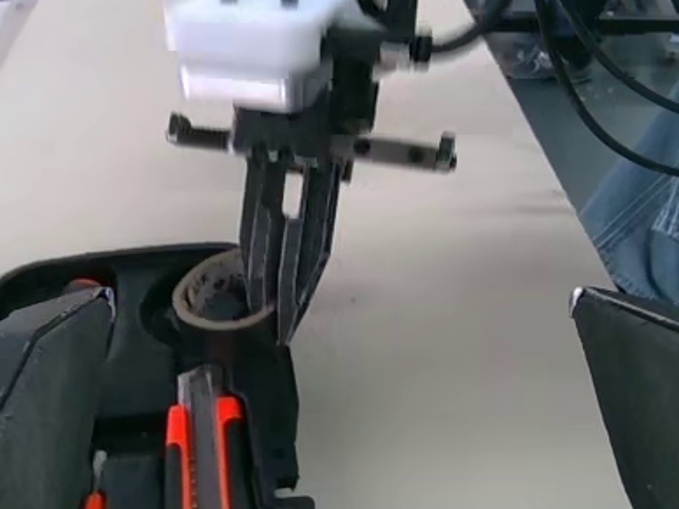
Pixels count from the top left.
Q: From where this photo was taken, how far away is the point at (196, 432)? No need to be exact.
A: around 0.25 metres
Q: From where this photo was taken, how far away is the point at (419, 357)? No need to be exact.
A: around 0.31 metres
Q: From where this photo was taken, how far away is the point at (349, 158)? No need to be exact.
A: around 0.25 metres
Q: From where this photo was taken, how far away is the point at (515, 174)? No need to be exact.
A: around 0.41 metres
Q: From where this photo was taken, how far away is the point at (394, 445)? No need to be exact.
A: around 0.28 metres
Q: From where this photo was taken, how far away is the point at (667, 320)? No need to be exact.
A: around 0.08 metres
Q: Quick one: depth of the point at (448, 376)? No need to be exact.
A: around 0.30 metres
